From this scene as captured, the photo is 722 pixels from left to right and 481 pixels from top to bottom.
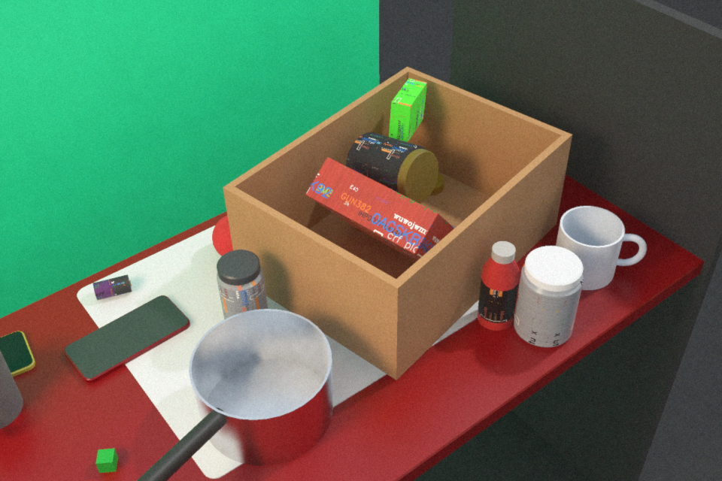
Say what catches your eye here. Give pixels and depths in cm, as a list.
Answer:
- jar (395,164): 121.4 cm
- mug (596,233): 125.9 cm

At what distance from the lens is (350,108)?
1277mm

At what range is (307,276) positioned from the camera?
3.663 ft

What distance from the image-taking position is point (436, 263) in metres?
1.047

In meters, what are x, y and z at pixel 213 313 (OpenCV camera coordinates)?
(-0.209, 0.103, 1.203)

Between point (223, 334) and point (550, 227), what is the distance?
1.780 feet

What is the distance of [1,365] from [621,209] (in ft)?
3.064

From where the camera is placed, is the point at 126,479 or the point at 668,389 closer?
the point at 126,479

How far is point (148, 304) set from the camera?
1.207m

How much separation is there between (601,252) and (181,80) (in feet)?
2.536

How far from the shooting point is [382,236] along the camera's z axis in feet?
3.702

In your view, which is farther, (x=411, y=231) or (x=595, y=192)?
(x=595, y=192)

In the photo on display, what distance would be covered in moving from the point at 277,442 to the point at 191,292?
0.329m

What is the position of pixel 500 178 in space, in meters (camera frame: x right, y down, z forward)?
(0.220, -0.098, 1.342)

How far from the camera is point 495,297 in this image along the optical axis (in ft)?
3.698

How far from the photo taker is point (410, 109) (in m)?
1.253

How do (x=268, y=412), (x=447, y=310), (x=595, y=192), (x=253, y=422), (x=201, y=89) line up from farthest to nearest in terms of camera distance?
(x=201, y=89) → (x=595, y=192) → (x=447, y=310) → (x=268, y=412) → (x=253, y=422)

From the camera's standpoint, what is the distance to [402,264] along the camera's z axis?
49.77 inches
